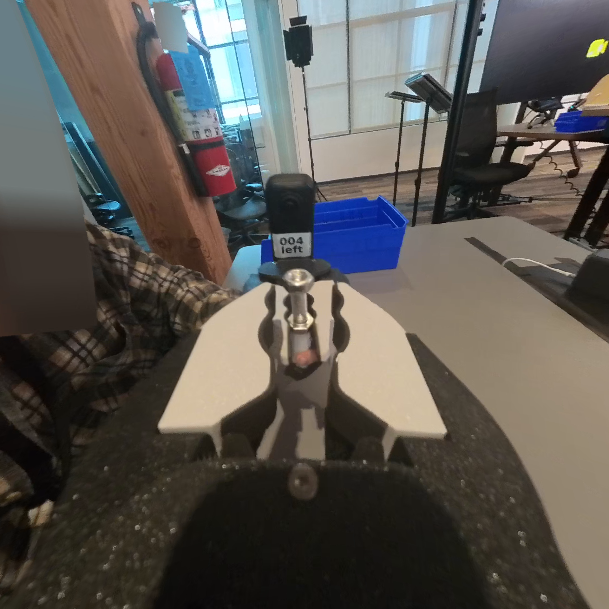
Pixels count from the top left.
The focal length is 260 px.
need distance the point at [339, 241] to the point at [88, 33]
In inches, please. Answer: 25.3
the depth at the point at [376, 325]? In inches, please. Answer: 3.8
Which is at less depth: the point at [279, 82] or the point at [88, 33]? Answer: point at [88, 33]
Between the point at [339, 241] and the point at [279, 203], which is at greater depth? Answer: point at [339, 241]
